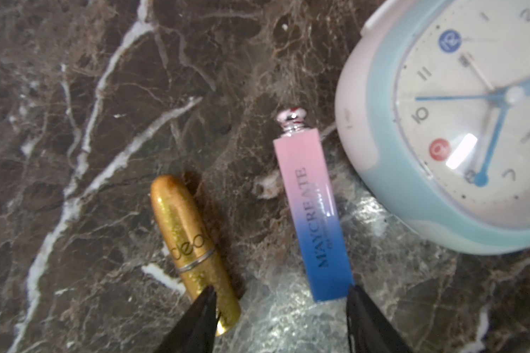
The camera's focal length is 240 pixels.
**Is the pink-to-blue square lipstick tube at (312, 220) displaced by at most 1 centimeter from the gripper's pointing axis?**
No

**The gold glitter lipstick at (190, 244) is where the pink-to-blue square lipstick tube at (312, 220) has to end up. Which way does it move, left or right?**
left

